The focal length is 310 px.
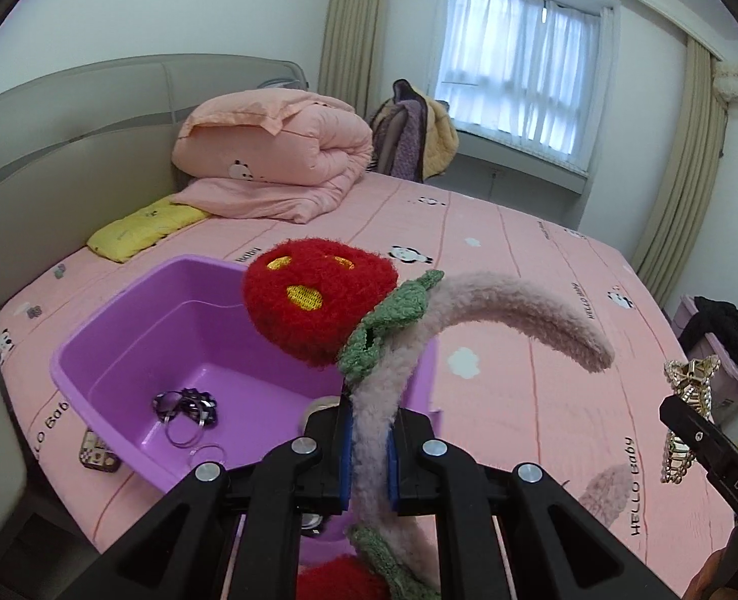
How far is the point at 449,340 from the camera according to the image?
571mm

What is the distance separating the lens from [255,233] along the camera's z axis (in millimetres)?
862

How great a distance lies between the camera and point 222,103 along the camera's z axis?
787 millimetres

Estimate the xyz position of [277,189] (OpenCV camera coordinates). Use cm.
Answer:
(-29.9, -36.2, 94.1)

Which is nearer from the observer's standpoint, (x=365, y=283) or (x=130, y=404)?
(x=365, y=283)

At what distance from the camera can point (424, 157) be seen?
5.360 ft

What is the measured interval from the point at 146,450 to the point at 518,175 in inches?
119.71

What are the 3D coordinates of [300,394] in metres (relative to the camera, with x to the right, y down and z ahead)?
(-0.098, 0.133, 0.420)

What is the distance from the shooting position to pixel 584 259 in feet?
3.408

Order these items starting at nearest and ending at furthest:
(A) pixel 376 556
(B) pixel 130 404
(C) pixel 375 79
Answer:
1. (A) pixel 376 556
2. (B) pixel 130 404
3. (C) pixel 375 79

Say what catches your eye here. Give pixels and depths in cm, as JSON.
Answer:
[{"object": "fuzzy headband", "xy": [470, 300], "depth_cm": 11.0}]

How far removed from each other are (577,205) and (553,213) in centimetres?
39.0

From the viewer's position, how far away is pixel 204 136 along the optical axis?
0.839 m

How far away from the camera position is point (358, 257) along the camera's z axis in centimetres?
12.3

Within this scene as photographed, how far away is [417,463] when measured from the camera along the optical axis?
0.072 m

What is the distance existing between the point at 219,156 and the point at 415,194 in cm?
86.2

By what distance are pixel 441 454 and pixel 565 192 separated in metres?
2.939
